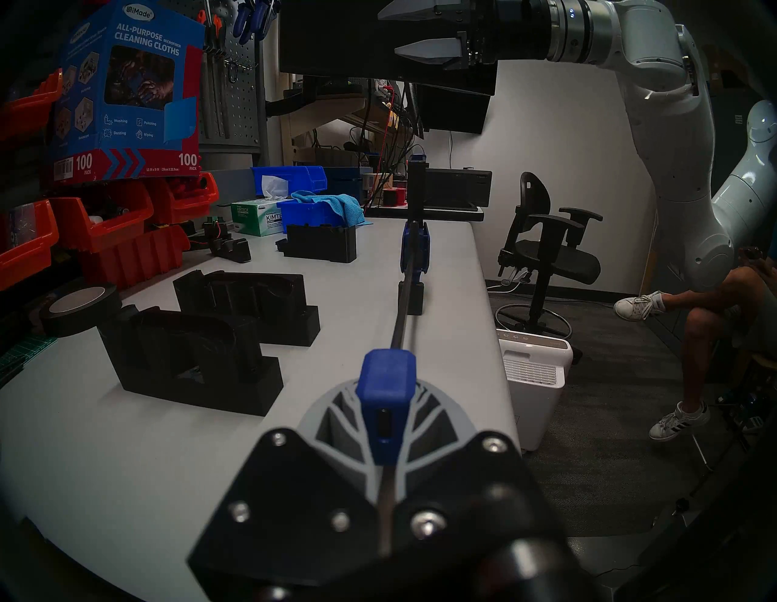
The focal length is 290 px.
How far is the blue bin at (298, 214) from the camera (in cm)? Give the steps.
True size ≈ 12.6 cm
Edge pixels: (281, 217), (333, 211)
Apparent size = √((333 − 281)² + (217 − 211)²) = 52 px
Distance from the camera = focal length × true size ÷ apparent size = 290 × 12.6 ÷ 52 = 70.3 cm
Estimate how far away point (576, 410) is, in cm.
129.5
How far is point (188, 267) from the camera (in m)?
0.47
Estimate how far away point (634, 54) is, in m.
0.21
